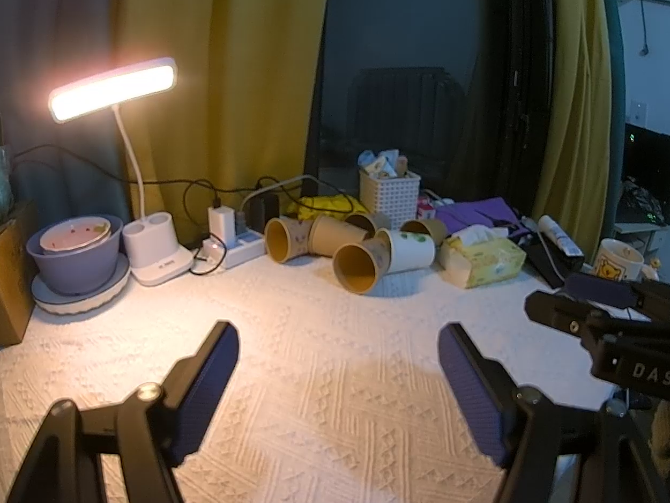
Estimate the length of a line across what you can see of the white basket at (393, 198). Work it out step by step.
Real size ≈ 11.6 cm
Edges: (360, 199), (417, 200)
Size in pixels = √((417 - 360)² + (200 - 199)²) = 57 px
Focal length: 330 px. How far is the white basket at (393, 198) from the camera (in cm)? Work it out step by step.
Depth = focal length × real size / size in pixels = 330 × 11.6 / 57 = 67.2 cm
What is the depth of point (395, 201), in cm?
63.0
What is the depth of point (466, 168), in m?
1.217
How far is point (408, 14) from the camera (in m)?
0.821
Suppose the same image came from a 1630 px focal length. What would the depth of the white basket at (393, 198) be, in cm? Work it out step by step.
Depth = focal length × real size / size in pixels = 1630 × 11.6 / 57 = 331.7 cm
